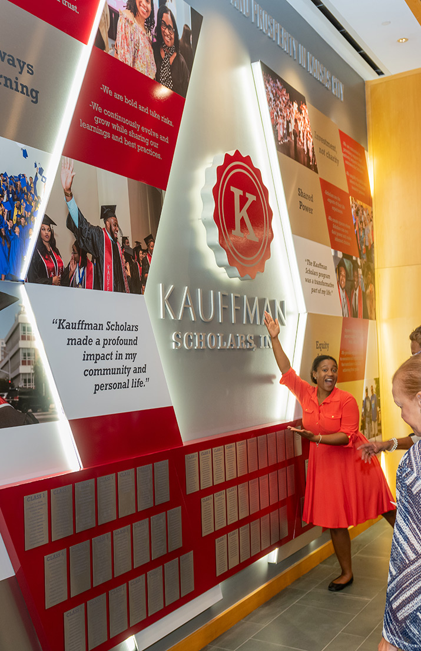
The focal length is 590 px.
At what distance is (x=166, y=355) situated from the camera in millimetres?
3152

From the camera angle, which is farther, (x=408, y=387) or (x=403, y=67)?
(x=403, y=67)

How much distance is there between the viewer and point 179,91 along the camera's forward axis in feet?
10.8

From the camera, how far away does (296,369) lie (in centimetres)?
441

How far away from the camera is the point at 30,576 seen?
218 centimetres

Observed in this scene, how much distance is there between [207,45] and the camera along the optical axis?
3582mm

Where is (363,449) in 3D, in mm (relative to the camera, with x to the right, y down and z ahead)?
(740, 602, 2869)

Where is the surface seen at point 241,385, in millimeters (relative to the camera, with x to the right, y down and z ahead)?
(197, 384, 3795)

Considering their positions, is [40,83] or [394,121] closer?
[40,83]

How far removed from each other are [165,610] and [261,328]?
1.89 metres

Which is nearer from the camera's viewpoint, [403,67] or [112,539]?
[112,539]

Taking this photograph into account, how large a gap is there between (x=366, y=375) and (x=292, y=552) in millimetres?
2218

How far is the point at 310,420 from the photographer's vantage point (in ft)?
13.1

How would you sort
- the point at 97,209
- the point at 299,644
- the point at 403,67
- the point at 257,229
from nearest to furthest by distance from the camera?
the point at 97,209 → the point at 299,644 → the point at 257,229 → the point at 403,67

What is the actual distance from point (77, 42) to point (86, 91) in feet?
0.67

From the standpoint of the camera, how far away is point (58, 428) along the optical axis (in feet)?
8.10

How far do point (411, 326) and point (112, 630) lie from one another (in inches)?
174

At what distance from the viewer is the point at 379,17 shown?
5.00 meters

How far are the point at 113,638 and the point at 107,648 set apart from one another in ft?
0.15

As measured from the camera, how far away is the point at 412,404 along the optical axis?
4.81 ft

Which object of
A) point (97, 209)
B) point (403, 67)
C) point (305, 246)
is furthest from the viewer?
point (403, 67)

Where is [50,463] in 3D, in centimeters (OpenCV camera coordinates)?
(-65, 56, 241)

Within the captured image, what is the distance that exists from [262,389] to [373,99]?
3815 millimetres
